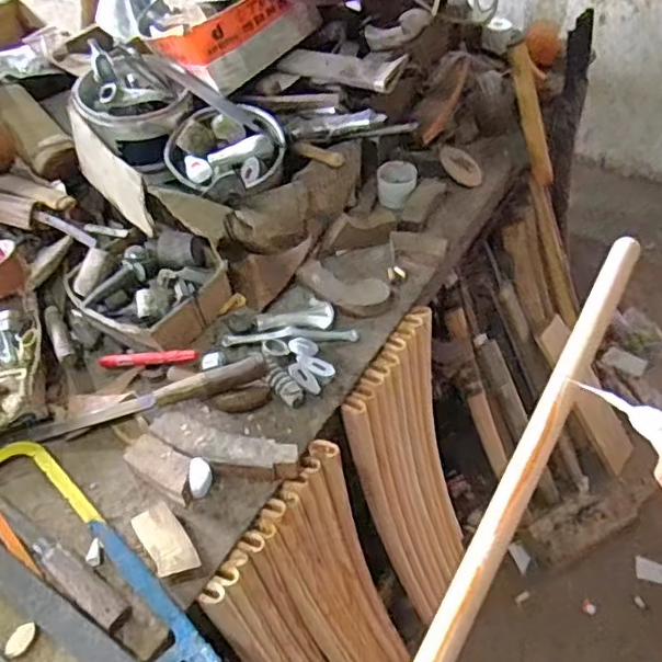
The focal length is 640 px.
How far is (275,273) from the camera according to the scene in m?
0.961

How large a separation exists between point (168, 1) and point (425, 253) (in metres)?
0.625

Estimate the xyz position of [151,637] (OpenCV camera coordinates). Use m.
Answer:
(-0.181, 0.310, 0.647)

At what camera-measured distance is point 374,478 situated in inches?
38.45

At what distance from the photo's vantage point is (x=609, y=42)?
2.028m

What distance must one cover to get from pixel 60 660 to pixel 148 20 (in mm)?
994

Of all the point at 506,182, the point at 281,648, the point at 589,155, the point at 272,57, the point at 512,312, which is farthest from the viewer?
the point at 589,155

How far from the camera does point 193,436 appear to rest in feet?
2.516

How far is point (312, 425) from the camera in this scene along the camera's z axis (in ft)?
2.678

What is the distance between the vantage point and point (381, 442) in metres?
0.944

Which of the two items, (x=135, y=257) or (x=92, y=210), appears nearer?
(x=135, y=257)

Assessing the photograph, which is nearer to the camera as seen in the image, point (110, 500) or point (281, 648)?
point (110, 500)

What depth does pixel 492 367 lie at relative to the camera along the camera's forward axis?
1.375 metres

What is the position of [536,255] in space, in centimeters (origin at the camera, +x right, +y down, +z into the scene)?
(44.0, -16.1, 136.6)

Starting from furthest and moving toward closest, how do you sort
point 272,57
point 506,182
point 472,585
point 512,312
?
point 512,312 > point 506,182 > point 272,57 > point 472,585

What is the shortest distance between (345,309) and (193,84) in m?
0.439

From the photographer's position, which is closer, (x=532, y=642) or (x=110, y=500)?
(x=110, y=500)

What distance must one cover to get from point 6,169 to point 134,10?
1.414 ft

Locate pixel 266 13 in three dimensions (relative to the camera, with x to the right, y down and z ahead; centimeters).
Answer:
(-9.5, -47.2, 95.0)

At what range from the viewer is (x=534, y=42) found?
135.6cm

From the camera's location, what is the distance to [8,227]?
3.367 ft

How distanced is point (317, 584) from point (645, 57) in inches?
75.96

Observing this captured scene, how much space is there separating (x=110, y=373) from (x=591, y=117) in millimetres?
1931
